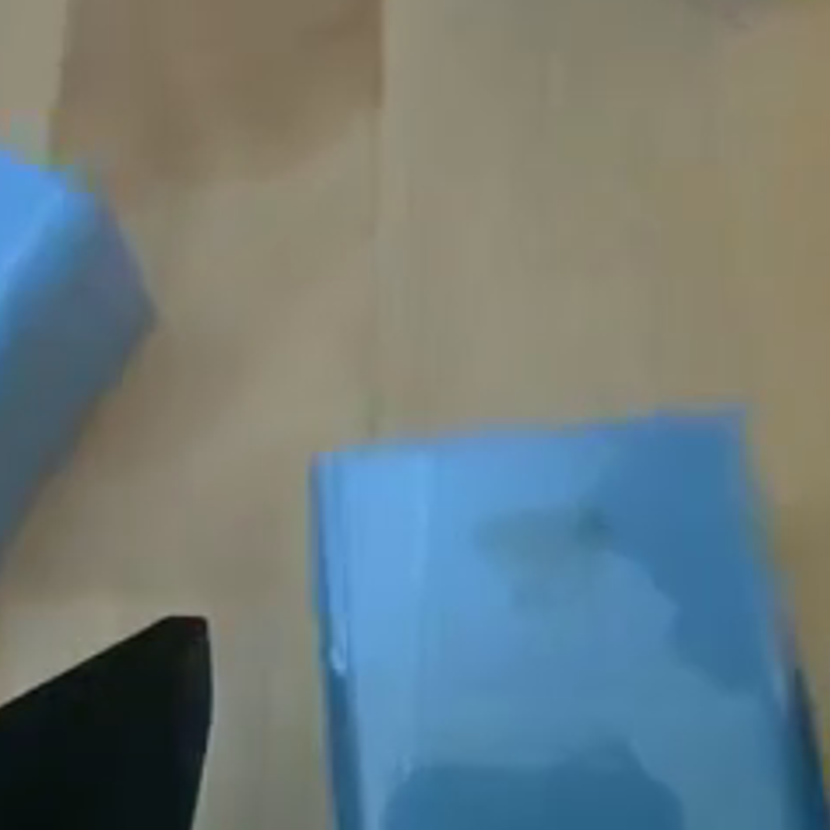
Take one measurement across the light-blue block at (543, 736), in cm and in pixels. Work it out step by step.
Physical size ≈ 4.2 cm
Opposite edges: (328, 763), (808, 703)
Size in pixels = √((808 − 328)² + (763 − 703)²) = 484 px
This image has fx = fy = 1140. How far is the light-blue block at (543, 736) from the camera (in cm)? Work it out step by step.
Depth = focal length × physical size / size in pixels = 1140 × 4.2 / 484 = 9.9 cm
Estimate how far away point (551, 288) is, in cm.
15.2
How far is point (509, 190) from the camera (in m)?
0.16
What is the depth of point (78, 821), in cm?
7.6
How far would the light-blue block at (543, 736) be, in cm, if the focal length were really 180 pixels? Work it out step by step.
Depth = focal length × physical size / size in pixels = 180 × 4.2 / 484 = 1.6 cm
